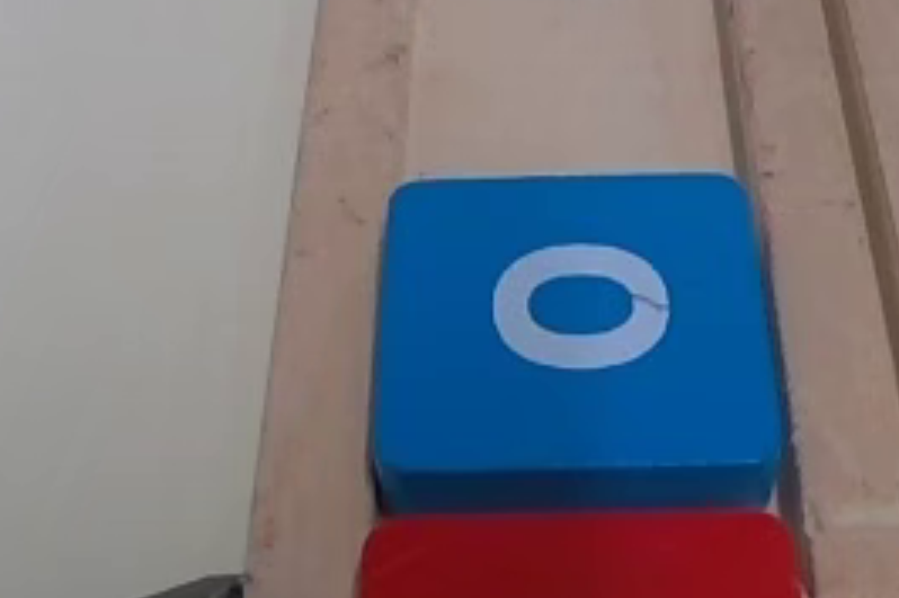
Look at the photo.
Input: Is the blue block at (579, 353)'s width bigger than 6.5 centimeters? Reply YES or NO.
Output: NO
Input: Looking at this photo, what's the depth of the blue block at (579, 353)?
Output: 109 millimeters
